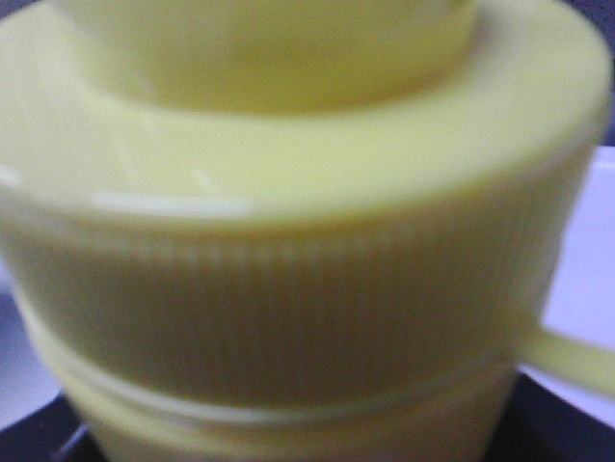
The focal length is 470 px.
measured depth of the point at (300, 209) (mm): 84
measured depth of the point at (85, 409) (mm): 87
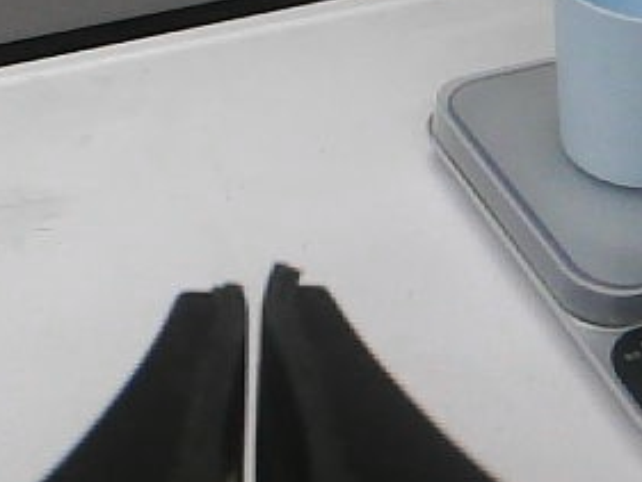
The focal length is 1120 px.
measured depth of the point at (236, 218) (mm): 498
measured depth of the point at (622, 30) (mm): 389
